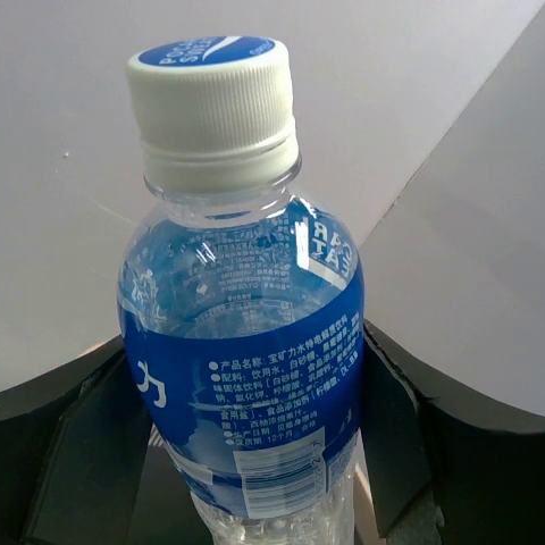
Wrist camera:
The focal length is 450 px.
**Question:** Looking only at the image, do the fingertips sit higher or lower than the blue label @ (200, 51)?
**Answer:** lower

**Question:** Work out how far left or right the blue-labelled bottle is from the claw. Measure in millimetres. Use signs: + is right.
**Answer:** -1

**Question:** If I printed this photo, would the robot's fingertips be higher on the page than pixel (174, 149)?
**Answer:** no

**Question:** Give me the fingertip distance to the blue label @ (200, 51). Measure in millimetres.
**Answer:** 90

